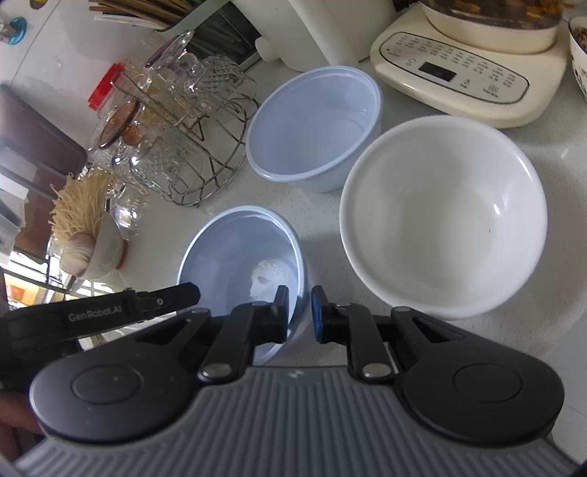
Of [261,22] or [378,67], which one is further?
[261,22]

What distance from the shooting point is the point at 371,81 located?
0.182 metres

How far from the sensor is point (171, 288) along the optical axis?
0.563ft

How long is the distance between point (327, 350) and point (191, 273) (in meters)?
0.113

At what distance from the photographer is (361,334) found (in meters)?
0.074

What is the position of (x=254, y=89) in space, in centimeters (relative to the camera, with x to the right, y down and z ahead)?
(-5.8, -18.5, 33.5)

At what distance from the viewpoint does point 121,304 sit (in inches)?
5.00

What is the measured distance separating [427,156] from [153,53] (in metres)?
0.439

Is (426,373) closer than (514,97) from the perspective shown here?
Yes

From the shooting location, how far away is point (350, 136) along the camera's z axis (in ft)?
0.749

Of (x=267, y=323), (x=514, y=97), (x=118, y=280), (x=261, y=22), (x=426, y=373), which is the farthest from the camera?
(x=118, y=280)

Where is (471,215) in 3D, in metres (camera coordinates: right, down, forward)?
(0.116, -0.006, 0.156)

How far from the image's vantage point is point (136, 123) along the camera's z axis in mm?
202

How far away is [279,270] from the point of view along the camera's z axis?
18.7 cm

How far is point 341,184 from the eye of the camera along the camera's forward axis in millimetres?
209

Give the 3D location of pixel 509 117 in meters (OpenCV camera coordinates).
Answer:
(0.145, -0.073, 0.133)

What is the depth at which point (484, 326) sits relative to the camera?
131 mm

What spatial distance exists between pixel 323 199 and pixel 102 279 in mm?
428

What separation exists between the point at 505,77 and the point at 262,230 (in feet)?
0.725

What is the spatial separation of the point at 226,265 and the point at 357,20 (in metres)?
0.254

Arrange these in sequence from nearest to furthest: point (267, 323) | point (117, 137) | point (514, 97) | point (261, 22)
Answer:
point (267, 323) < point (514, 97) < point (117, 137) < point (261, 22)

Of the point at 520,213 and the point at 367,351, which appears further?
the point at 520,213

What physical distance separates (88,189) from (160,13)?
27.4 centimetres
